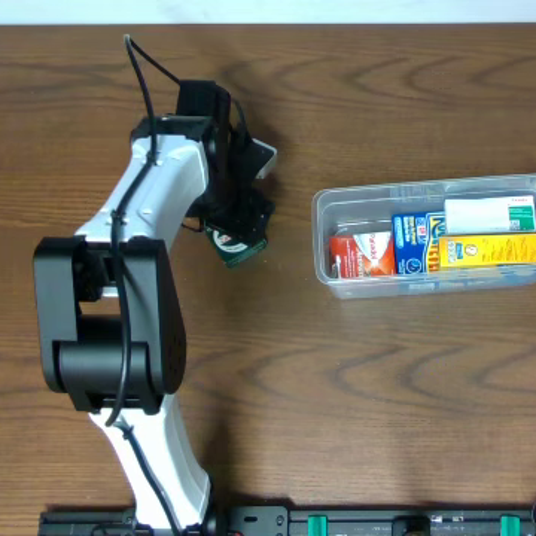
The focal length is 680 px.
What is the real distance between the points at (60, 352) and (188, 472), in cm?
21.3
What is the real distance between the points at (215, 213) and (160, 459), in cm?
32.7
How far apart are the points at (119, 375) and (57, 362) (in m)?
0.049
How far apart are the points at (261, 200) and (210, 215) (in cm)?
6.5
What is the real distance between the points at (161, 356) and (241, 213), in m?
0.364
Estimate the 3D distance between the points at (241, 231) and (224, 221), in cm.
2.7
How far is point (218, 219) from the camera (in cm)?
84.4
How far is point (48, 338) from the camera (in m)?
0.506
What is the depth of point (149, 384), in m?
0.519
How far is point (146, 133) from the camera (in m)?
0.666
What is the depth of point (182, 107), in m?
0.748
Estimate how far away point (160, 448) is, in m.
0.586
